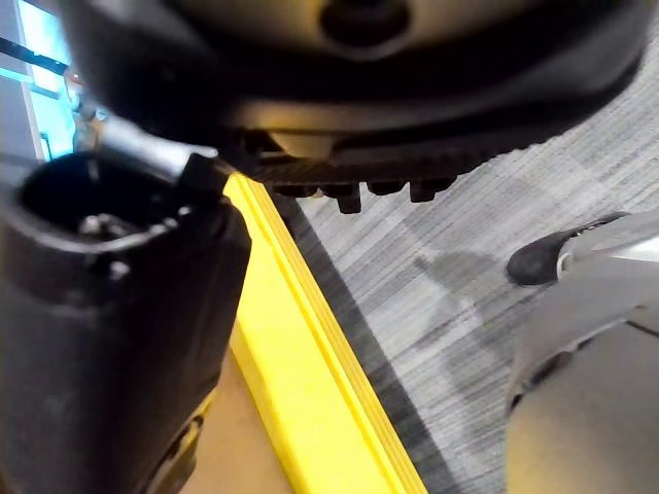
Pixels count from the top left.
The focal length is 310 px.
The distance from the camera to point <377, 439> minus the distance to point <117, 89> comes out to 43.1 centimetres.
In terms of distance to the camera, between point <235, 374> and point <82, 77> the larger belongs to point <235, 374>.
In this image, the depth of point <602, 206> is roughly 49.7 centimetres.
Comparing point <199, 153> with point <386, 286>, the nearer to the camera is point <199, 153>.
Between point <386, 286> and point <117, 89>, the distance is 66.6 centimetres.
